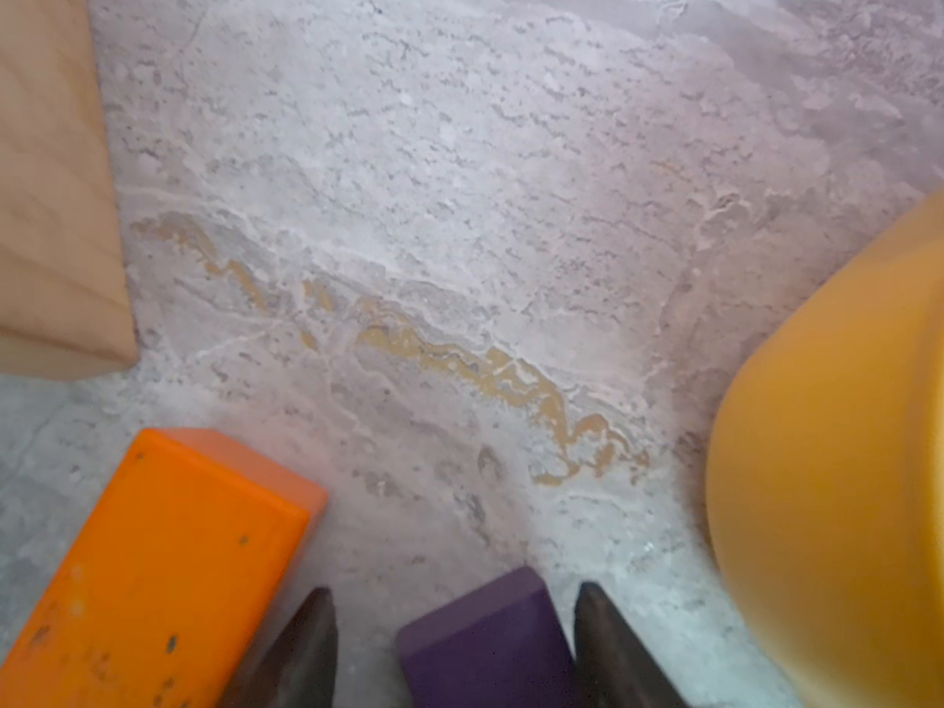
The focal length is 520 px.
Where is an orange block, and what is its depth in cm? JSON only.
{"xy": [97, 703], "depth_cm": 7.2}
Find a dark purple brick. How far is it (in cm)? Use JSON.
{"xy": [486, 652], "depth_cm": 9.1}
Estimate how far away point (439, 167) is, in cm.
12.5
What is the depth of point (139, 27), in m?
0.12
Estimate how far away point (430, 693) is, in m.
0.09
